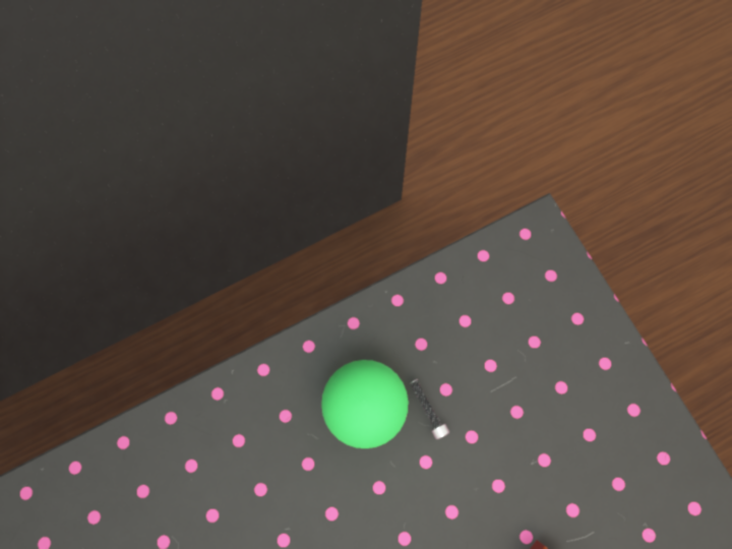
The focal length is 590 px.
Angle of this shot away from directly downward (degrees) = 14
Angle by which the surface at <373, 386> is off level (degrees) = 24
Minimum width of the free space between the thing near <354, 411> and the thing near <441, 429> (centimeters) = 1.4
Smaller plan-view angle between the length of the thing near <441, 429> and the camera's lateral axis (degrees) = 62
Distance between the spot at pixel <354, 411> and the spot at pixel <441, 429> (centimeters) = 8.7
